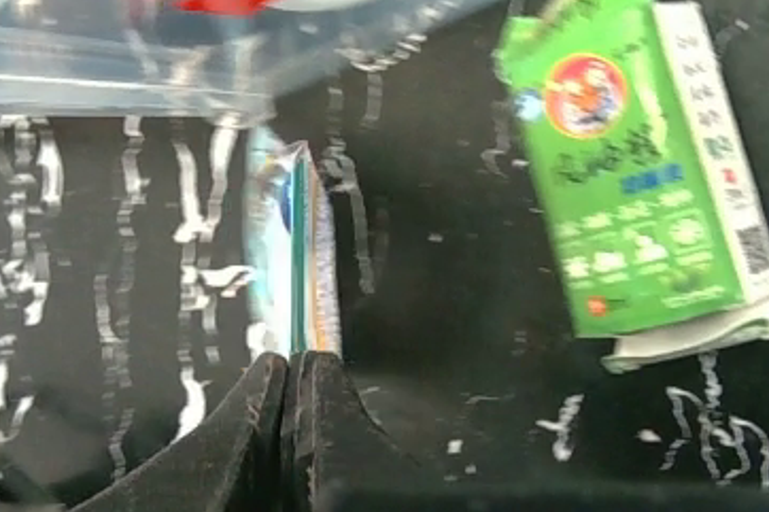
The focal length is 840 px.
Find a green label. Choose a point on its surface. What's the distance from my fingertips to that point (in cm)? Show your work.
Where the fingertips would meet: pixel (289, 367), depth ≈ 14.9 cm
Green label: pixel (619, 168), depth ≈ 15.1 cm
Forward = object depth - fingertip depth = 15.1 - 14.9 = 0.2 cm
Right of the fingertips ≈ 6.0 cm
Down from the fingertips ≈ -3.6 cm
Total distance = sqrt(forward^2 + right^2 + down^2) = sqrt(0.2^2 + 6.0^2 + (-3.6)^2) = 7.0 cm
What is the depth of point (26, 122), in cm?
33.5
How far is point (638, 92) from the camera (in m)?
0.15
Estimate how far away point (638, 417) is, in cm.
17.8
